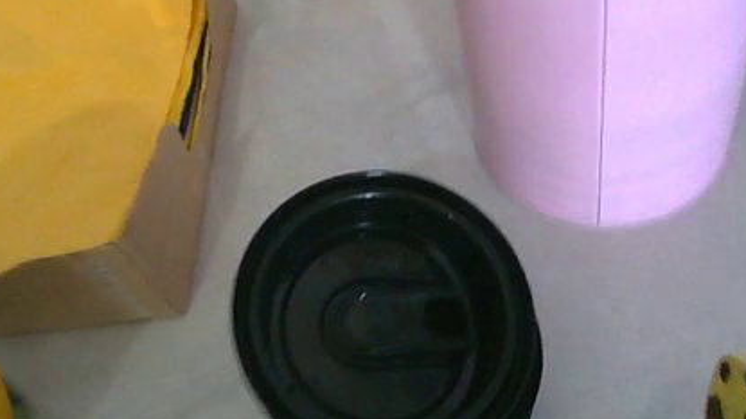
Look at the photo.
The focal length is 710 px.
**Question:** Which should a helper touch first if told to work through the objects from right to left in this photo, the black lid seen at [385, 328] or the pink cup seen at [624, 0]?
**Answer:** the pink cup

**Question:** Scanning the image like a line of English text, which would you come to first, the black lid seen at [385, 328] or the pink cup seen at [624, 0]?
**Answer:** the black lid

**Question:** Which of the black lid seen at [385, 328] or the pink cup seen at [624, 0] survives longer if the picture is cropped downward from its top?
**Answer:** the black lid

